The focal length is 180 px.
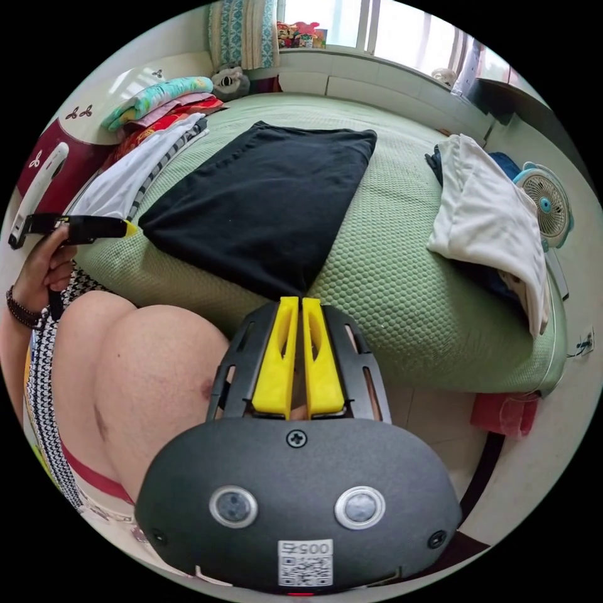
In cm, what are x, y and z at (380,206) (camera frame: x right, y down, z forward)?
(13.1, -16.9, 25.7)

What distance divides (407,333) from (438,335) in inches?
1.95

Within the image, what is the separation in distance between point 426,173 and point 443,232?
0.26 metres

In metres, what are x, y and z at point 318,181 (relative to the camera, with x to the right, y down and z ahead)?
(0.024, -0.219, 0.266)

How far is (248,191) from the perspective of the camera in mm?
249

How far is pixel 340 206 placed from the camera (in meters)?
0.24

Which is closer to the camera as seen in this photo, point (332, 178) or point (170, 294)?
point (170, 294)

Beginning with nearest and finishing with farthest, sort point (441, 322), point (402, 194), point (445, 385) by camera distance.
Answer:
point (441, 322)
point (445, 385)
point (402, 194)

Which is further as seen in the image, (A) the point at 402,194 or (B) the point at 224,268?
(A) the point at 402,194

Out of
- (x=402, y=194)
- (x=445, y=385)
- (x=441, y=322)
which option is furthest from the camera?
(x=402, y=194)

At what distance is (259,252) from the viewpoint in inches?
8.32

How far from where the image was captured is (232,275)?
0.21m

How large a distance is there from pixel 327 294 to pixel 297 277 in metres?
0.04

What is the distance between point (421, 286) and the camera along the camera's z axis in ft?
0.67

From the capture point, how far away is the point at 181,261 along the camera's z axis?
22.5 cm

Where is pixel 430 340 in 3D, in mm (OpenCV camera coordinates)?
(167, 47, 195)

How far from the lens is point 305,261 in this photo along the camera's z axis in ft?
0.68

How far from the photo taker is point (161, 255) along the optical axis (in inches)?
8.99

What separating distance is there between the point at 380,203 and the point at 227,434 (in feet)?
1.13

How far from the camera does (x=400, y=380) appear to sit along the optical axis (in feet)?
0.77

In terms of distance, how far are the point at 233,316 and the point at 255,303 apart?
4.0cm

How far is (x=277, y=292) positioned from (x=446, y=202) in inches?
12.82
